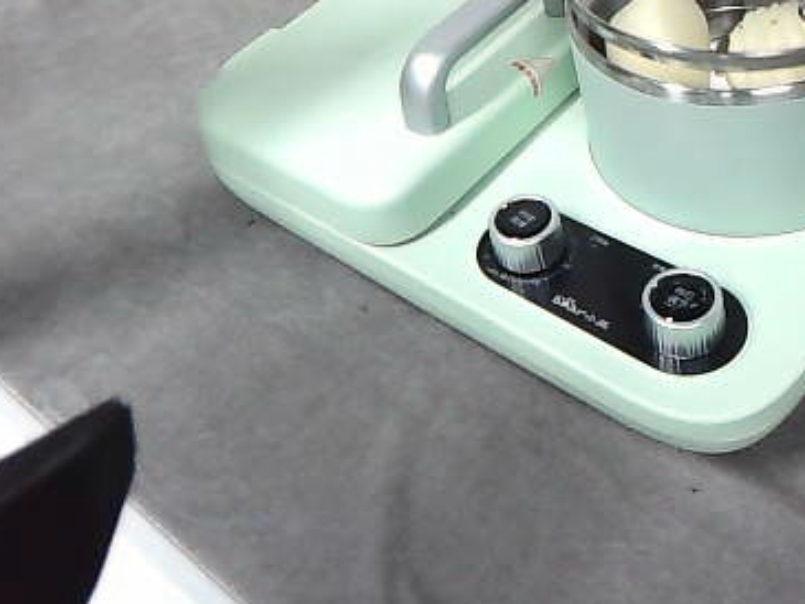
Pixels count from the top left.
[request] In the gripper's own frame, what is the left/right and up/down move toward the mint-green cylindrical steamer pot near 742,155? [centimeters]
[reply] right: 10.1 cm and down: 6.4 cm
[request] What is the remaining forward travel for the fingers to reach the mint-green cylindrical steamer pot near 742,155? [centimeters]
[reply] roughly 28.7 cm
